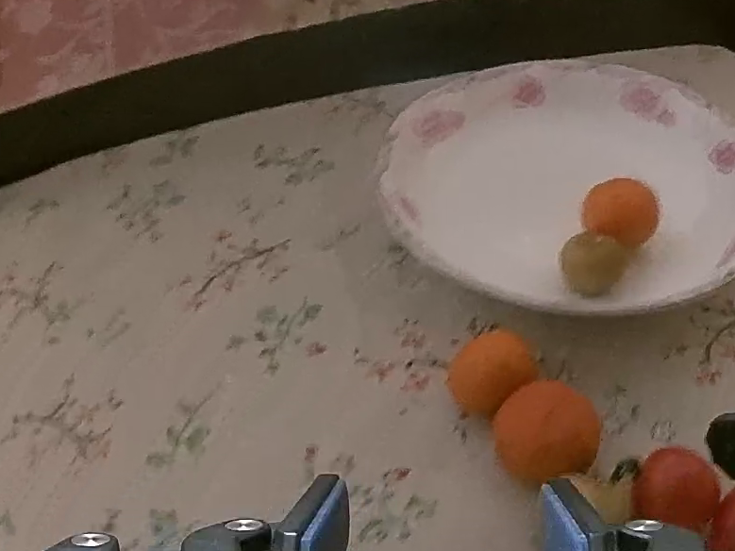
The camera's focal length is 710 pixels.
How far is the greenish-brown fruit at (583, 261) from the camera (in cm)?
28.6
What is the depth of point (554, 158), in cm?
34.9
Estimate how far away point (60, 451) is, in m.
0.251
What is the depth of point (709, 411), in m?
0.254
